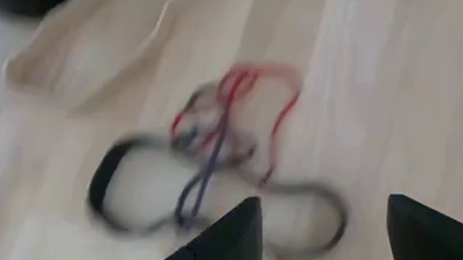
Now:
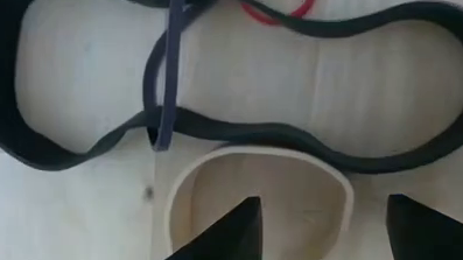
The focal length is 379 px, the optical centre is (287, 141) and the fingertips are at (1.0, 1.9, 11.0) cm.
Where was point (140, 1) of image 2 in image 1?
[189, 163]
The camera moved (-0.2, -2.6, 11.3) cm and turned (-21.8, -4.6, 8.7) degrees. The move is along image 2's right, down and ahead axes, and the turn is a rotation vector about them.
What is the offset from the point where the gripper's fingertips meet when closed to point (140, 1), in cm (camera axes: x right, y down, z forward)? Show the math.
Match in image 1: (189, 163)
Lens distortion: small
With the camera's turn undone = (189, 163) rotated by (21.8, 4.6, -8.7) degrees = (211, 29)
Shift in x = 211 - 140 = 71 px
Pixels from centre = 211 - 287 = -76 px
Depth = (focal length × move right - pixels from centre × move ahead) / shift = (379 × (-0.2) - (-76) × 11.3) / 71 = (-75.8 - (-858.8)) / 71 = 783 / 71 = 11.0 cm
Right of the camera = (x - centre x) × depth / focal length = (140 - 287) × 11.0 / 379 = -4.3 cm
Down from the camera = (y - centre y) × depth / focal length = (1 - 141) × 11.0 / 379 = -4.1 cm
Offset = (right, down, depth) - fingertips = (-4.3, -4.1, 11.0) - (1.0, 1.9, 11.0) = (-5.3, -6.0, 0.0) cm
Would the fingertips close on that exact spot? no
